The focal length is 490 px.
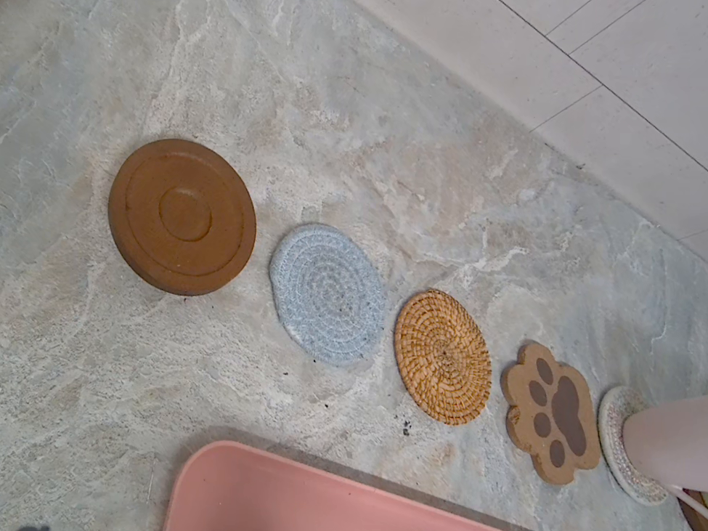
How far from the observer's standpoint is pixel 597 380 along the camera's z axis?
1.902ft

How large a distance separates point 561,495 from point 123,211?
1.433 feet

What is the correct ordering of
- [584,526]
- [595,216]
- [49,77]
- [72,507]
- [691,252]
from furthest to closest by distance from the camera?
[691,252] > [595,216] > [584,526] > [49,77] > [72,507]

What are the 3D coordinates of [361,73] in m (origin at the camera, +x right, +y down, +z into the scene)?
(0.002, -0.179, 0.505)

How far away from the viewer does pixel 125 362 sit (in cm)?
27.7

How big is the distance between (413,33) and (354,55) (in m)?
0.123

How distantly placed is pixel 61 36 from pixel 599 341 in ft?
1.934

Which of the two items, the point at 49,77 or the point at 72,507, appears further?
the point at 49,77

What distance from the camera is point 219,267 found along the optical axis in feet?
1.083

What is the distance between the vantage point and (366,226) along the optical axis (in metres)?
0.444

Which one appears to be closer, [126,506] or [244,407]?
[126,506]

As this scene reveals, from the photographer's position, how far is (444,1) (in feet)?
1.861

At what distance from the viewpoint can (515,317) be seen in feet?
1.748

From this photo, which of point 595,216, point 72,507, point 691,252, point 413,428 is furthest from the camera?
point 691,252

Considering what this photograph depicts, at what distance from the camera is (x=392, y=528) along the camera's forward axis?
36.0 centimetres

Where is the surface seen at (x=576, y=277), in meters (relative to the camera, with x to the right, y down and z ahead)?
(0.231, 0.012, 0.618)

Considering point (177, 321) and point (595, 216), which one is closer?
point (177, 321)

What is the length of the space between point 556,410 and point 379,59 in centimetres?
36.1

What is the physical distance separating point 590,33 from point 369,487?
0.503m

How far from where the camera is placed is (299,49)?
1.511ft

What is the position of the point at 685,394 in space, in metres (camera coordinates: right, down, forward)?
(0.361, 0.137, 0.674)

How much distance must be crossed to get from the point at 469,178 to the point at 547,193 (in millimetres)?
128

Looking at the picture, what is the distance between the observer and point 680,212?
80.9 cm
